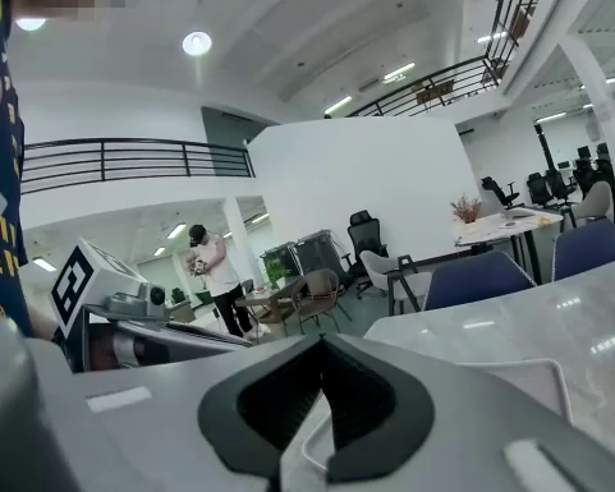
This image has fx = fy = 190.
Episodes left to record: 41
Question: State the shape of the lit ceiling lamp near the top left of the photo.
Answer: The lamp is round.

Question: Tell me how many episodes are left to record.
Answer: 41 episodes

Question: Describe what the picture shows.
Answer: A dark gripper is held over a pale tabletop in a white, high-ceilinged office, with chairs, tables, plants and a person standing in the background.

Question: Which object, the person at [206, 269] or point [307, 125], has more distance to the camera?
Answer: Point [307, 125].

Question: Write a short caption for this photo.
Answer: A gripper's view of a bright, open office with tables and chairs.

